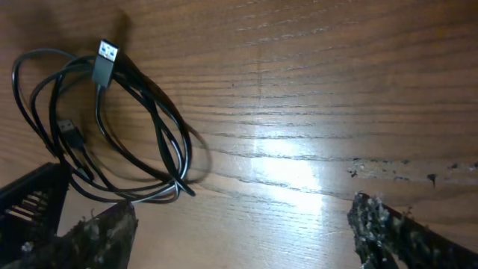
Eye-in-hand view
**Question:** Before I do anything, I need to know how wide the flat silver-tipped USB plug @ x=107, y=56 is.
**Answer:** around 1.5 cm

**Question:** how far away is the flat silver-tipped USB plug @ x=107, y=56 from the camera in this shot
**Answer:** around 18.1 cm

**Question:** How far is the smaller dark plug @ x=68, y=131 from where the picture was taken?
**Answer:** around 26.6 cm

